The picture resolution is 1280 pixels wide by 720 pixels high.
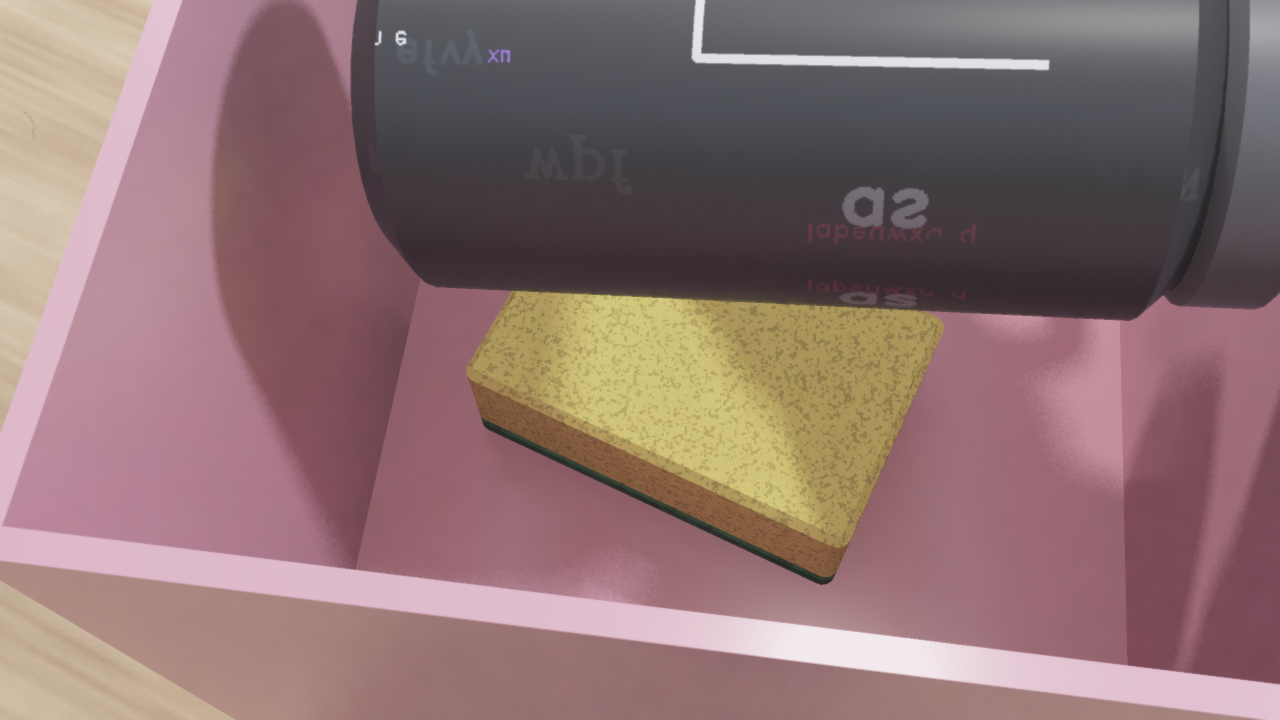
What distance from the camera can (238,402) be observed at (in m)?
0.243

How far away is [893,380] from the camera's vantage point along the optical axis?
31.3 centimetres

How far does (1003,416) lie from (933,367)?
2.2cm

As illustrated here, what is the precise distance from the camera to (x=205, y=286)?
0.727 feet

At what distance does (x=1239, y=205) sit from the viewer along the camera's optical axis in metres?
0.179

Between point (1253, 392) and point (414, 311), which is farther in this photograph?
point (414, 311)

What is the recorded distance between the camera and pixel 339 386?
304mm

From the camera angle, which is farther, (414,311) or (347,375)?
(414,311)

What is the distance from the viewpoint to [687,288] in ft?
0.679

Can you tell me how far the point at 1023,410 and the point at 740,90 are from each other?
196 mm

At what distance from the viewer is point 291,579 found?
0.163 m

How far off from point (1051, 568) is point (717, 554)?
8.3 cm

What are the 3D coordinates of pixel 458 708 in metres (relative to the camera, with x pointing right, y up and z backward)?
(-0.030, -0.058, -0.222)

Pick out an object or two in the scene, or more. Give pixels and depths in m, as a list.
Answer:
- sponge [712,407]: 0.311 m

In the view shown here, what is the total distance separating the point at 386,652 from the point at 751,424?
0.139 m

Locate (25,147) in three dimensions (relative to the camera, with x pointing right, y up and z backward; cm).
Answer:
(-18.2, 6.3, -39.4)

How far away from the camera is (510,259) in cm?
20.4

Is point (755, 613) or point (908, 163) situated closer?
point (908, 163)
